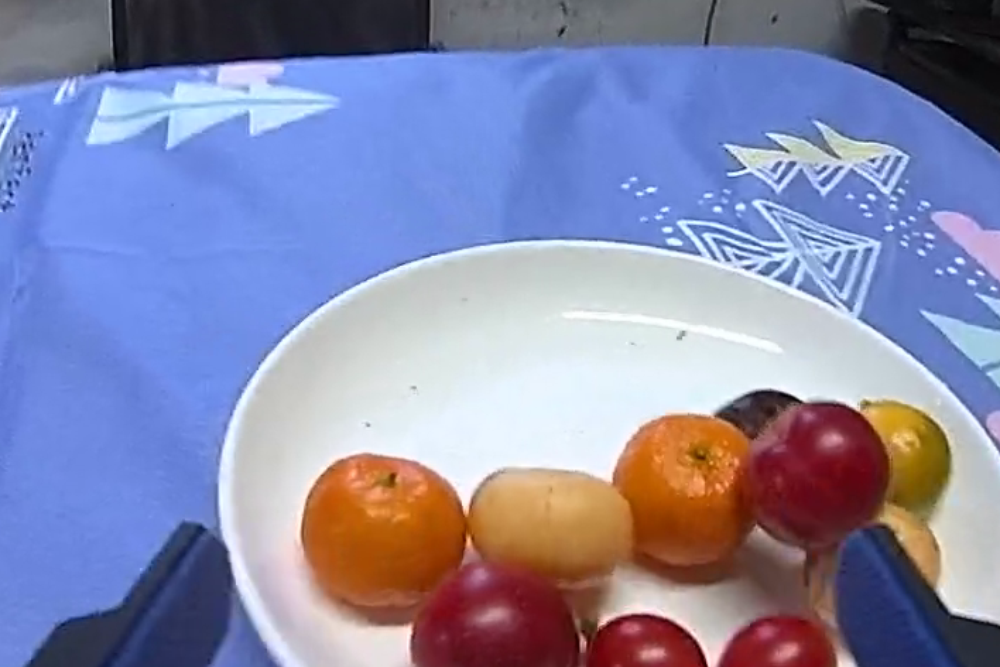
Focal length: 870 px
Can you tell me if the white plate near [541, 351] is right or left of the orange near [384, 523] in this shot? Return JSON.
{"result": "right"}
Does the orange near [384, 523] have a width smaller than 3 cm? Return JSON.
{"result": false}
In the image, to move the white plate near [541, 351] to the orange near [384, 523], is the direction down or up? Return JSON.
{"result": "down"}
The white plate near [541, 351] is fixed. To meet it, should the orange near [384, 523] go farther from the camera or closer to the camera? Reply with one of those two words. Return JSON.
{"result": "farther"}
